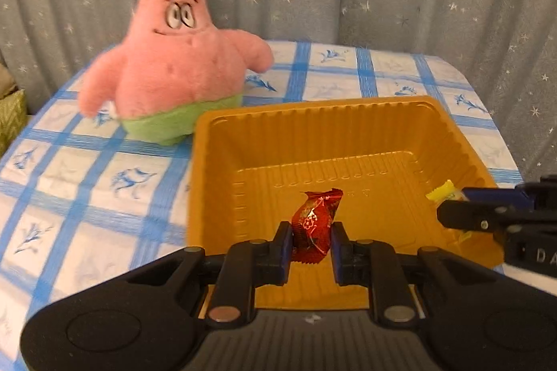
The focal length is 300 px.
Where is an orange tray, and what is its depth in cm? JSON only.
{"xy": [385, 150], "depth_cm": 35.7}
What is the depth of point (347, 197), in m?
0.314
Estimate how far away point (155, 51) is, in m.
0.263
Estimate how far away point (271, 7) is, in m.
0.537
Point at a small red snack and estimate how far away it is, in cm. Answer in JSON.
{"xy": [312, 221], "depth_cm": 14.7}
